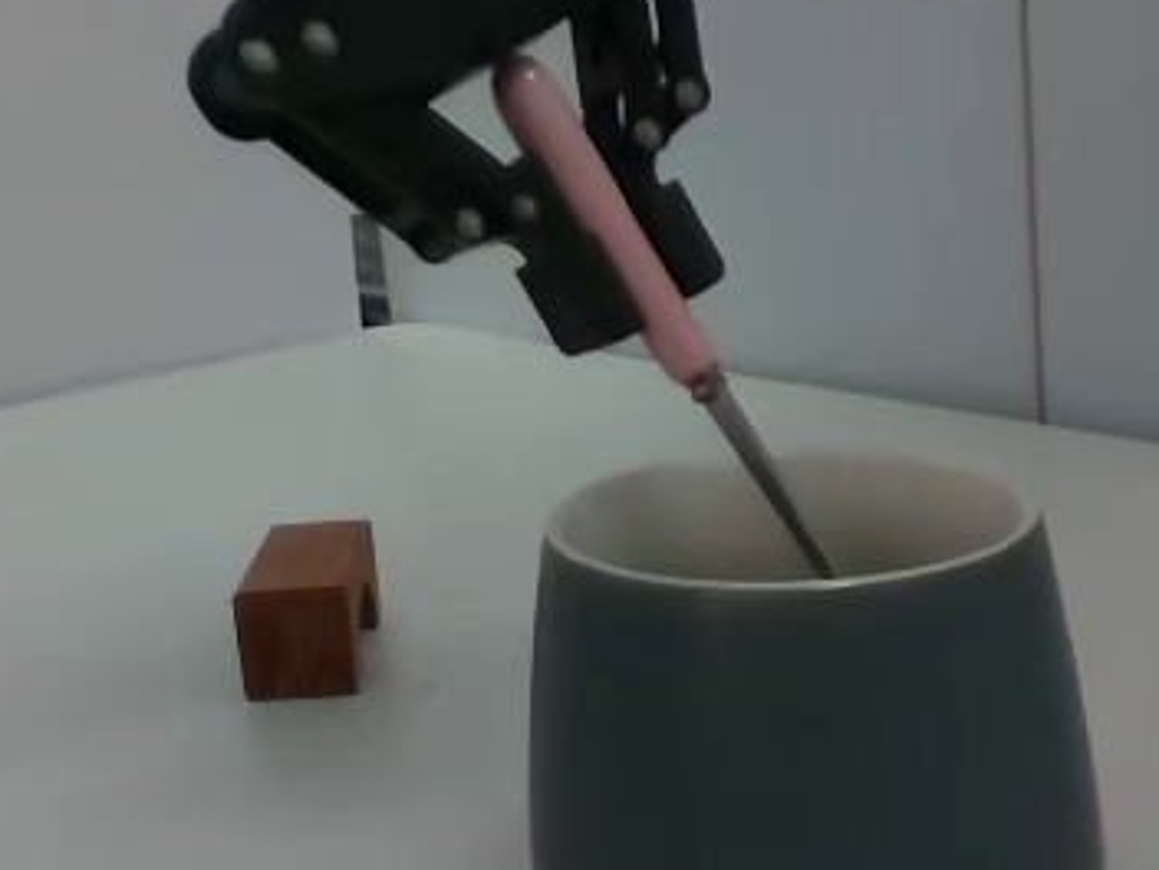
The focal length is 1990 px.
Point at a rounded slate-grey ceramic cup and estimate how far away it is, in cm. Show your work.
Location: (818, 802)
Endpoints: (530, 811), (1091, 765)
Size in the image = sqrt((1091 - 530)^2 + (811 - 765)^2) = 563 px
Actual size ≈ 8.9 cm
Distance from the camera = focal length * actual size / size in the image = 1990 * 8.9 / 563 = 31.5 cm
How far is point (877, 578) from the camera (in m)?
0.289
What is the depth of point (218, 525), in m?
0.693
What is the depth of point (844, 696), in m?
0.290
